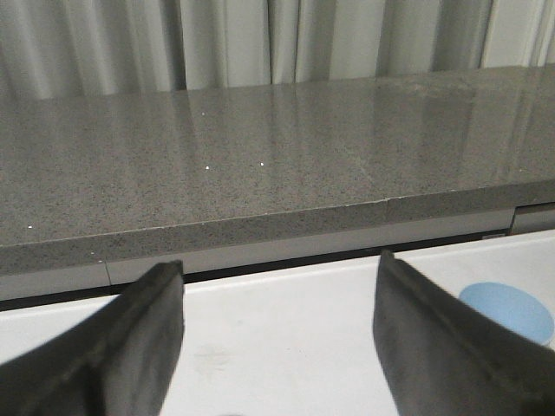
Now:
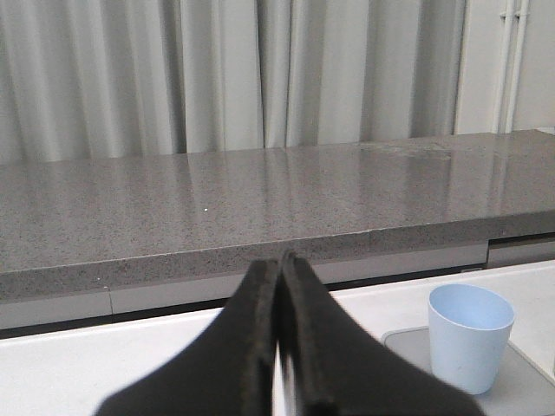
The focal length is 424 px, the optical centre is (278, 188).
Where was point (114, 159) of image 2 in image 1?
[108, 97]
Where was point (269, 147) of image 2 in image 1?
[276, 84]
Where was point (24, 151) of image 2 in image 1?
[11, 87]
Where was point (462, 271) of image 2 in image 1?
[484, 238]
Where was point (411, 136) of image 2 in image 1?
[433, 69]
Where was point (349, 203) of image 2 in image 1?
[364, 161]
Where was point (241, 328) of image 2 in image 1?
on the gripper
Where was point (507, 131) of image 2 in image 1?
[540, 64]
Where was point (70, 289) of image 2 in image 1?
[63, 264]
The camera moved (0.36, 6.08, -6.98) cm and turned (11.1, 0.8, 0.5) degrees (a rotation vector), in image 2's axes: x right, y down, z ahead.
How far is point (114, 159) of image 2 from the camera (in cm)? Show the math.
In image 1: (108, 97)
Lens distortion: small
With the camera's turn undone = (108, 97) rotated by (-11.1, -0.8, -0.5) degrees = (104, 182)
Parallax in y = 182 − 159 = 23 px
Pixels from centre = 182 − 188 = -6 px
Depth = (focal length × move down − pixels from centre × move ahead) ÷ parallax = (424 × 6.08 − (-6) × (-6.98)) ÷ 23 = (2577.92 − 41.88) ÷ 23 = 2536.04 ÷ 23 = 110.3 cm
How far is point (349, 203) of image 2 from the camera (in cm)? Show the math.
In image 1: (364, 161)
Lens distortion: small
With the camera's turn undone = (364, 161) rotated by (-11.1, -0.8, -0.5) degrees = (358, 243)
Parallax in y = 243 − 203 = 40 px
Pixels from centre = 243 − 188 = 55 px
Depth = (focal length × move down − pixels from centre × move ahead) ÷ parallax = (424 × 6.08 − 55 × (-6.98)) ÷ 40 = (2577.92 − (-383.9)) ÷ 40 = 2961.82 ÷ 40 = 74.0 cm
